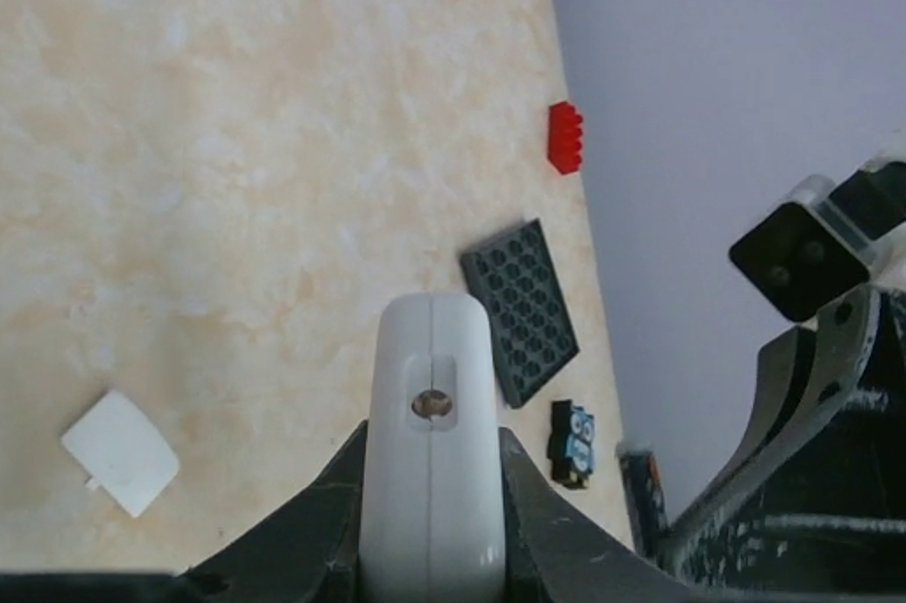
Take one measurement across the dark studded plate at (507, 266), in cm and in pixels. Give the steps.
Actual size ≈ 12.9 cm
Edge pixels: (498, 237), (545, 382)
Apparent size = √((545 − 498)² + (382 − 237)²) = 152 px
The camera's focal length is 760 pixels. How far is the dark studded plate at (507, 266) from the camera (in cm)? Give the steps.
Depth = focal length × actual size ÷ apparent size = 760 × 12.9 ÷ 152 = 64.5 cm
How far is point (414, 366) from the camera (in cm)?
10.3
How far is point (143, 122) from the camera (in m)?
0.37
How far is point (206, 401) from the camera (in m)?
0.37
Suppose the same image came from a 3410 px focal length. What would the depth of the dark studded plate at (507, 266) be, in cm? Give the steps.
Depth = focal length × actual size ÷ apparent size = 3410 × 12.9 ÷ 152 = 289.4 cm
